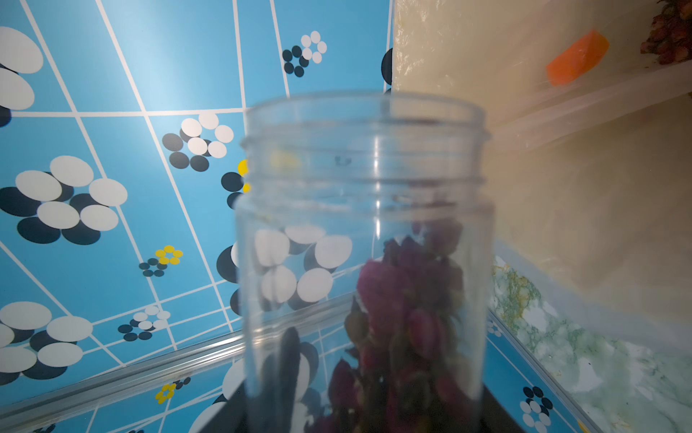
the spot at pixel 260,261 camera distance ... 2.8 in.
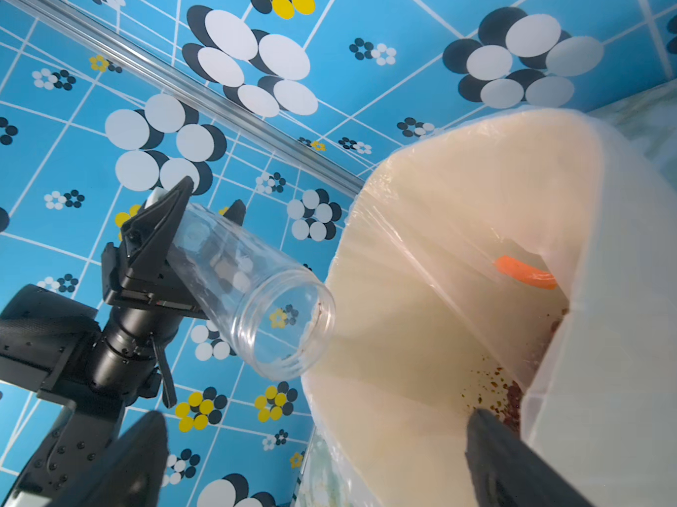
the spot at pixel 6,286 camera distance ... 21.1 in.
